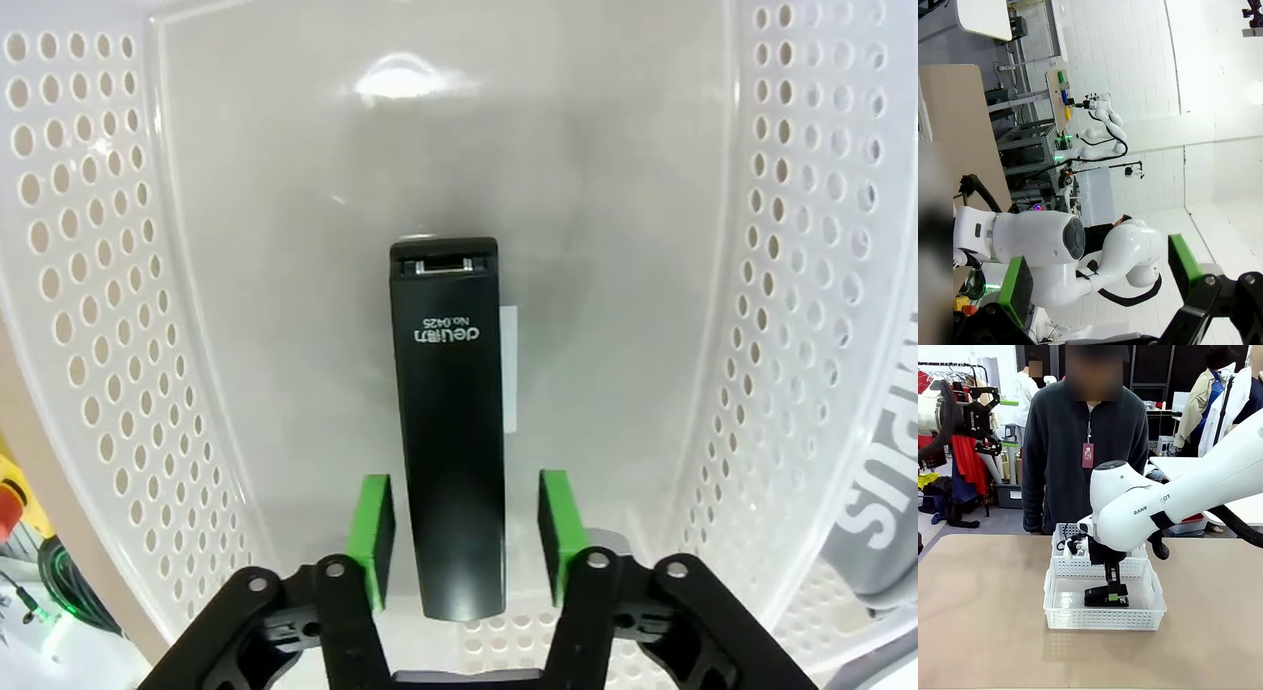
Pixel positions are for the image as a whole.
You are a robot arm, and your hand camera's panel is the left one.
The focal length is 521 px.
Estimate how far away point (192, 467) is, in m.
0.167
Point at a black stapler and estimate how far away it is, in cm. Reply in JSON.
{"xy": [449, 432], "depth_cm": 13.4}
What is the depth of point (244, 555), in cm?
19.8
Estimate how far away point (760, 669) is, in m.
0.064
